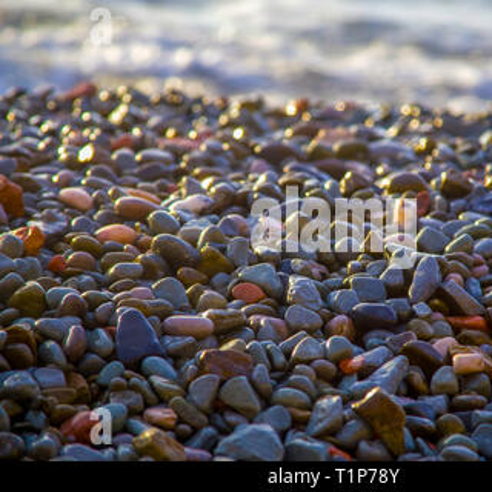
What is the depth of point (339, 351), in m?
2.205
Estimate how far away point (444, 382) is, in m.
2.131
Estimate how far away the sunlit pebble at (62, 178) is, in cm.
332.4
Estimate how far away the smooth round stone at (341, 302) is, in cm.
244.9
